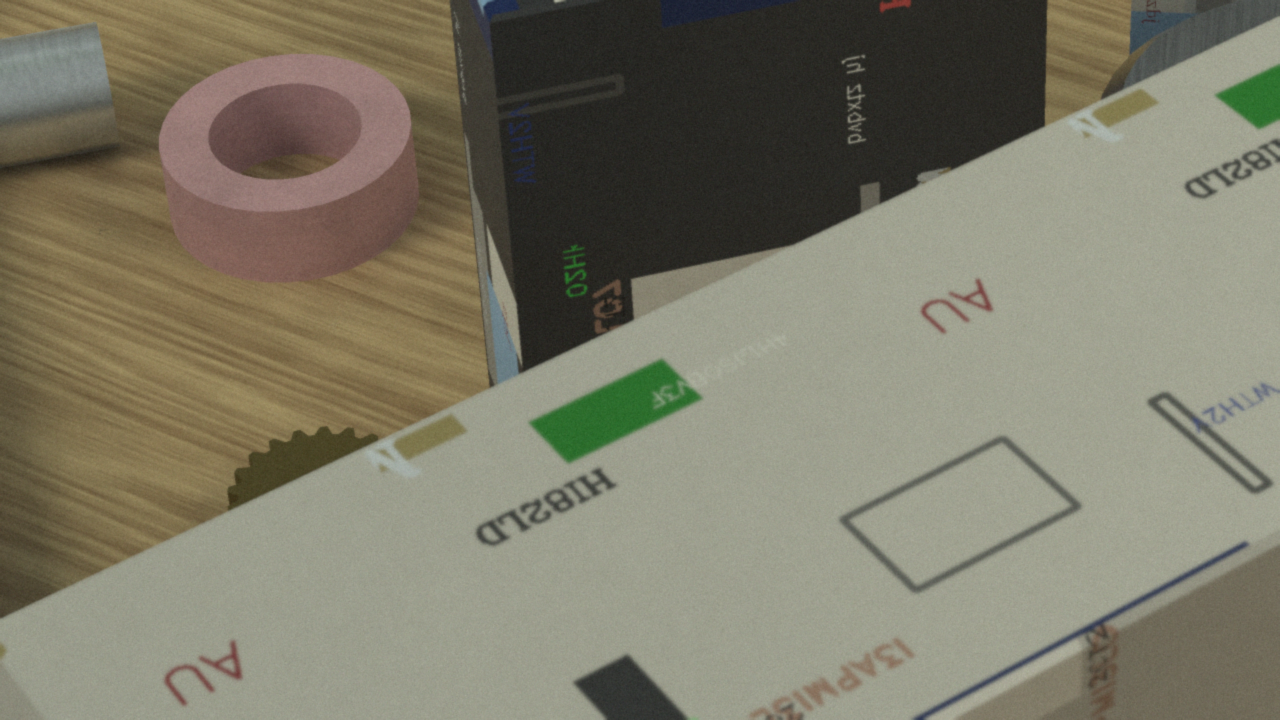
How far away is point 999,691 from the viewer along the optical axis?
0.330 m

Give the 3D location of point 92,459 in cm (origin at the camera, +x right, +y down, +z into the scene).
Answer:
(-10.8, 2.0, 78.3)

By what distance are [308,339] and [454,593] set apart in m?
0.469

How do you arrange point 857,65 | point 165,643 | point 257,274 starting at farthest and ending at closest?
1. point 257,274
2. point 857,65
3. point 165,643

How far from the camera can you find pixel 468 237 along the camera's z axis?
2.716 ft

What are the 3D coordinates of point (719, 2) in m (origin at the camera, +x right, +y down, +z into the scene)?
(0.012, -0.055, 0.609)

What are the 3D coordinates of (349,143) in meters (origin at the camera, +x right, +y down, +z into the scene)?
(-0.062, -0.046, 0.843)

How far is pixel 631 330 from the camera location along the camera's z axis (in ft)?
1.198

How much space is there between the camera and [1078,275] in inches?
14.48

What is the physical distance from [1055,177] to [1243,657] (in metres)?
0.055

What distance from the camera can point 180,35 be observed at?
34.85 inches

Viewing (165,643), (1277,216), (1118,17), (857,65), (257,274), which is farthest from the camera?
(1118,17)

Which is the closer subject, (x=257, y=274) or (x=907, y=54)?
(x=907, y=54)

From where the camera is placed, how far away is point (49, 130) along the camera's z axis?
83.9cm

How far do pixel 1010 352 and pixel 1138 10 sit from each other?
1.190ft

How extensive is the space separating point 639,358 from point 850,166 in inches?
10.96

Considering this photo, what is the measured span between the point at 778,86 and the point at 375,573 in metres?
0.289

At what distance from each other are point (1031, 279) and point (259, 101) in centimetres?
48.9

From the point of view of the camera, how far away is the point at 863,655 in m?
0.333

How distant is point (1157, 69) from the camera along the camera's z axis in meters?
0.680

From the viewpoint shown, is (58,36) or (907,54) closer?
(907,54)

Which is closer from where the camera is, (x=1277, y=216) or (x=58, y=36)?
(x=1277, y=216)

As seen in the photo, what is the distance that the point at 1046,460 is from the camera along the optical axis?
13.76 inches
